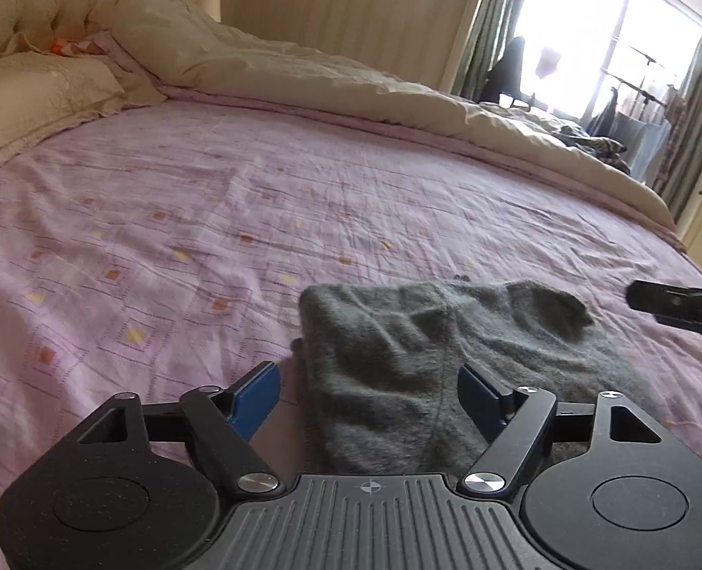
When you look at this photo, can you tell me which of the two, pixel (327,35) or pixel (89,352), is positioned farther away from the camera that took it?
a: pixel (327,35)
b: pixel (89,352)
-> a
Find which of pixel (433,269) and pixel (64,140) lies farther from the camera.
a: pixel (433,269)
b: pixel (64,140)
-> b
Range to pixel (584,386)?
a: 179 millimeters
b: 348 millimeters
-> a
Is the distance from the camera to pixel (253,175) greater than the distance to pixel (272,45)?
a: Yes
b: No
-> b
